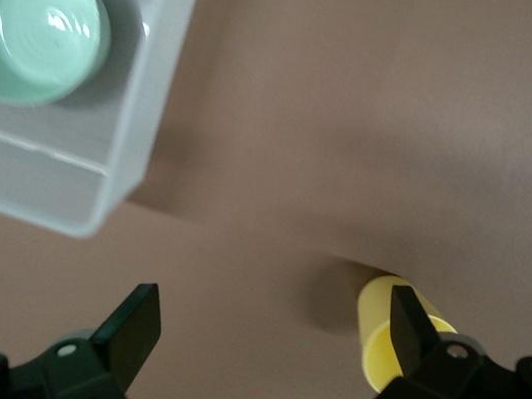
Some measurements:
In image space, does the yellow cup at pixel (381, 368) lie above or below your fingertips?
below
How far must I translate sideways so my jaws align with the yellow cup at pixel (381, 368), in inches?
right 2.9
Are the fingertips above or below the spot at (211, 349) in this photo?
above
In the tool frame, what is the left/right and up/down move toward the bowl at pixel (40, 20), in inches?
left 8.0, up 6.4
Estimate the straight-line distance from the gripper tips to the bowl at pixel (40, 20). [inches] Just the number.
12.3
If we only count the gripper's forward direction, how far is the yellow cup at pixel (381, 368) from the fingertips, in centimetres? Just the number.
12.7
